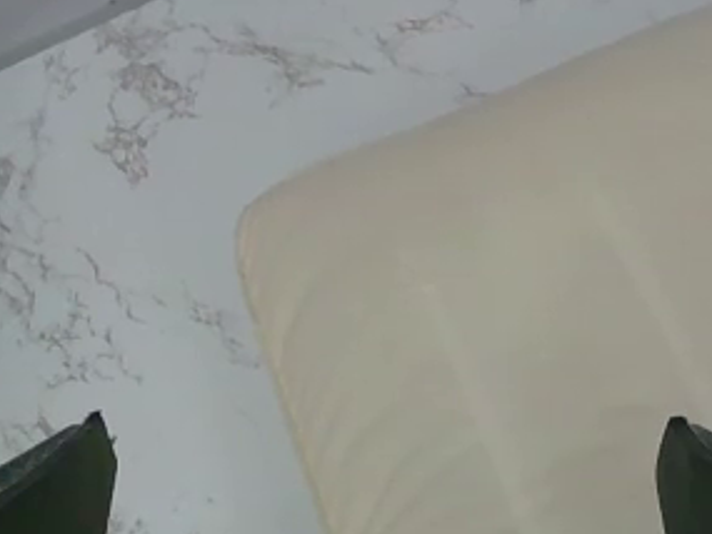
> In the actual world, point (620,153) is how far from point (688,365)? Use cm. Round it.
~9cm
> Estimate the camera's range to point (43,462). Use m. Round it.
~0.13m
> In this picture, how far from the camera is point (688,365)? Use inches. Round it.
~13in
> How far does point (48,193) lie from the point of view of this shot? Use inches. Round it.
~22in
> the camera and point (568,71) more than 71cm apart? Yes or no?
no
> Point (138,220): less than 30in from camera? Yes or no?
yes
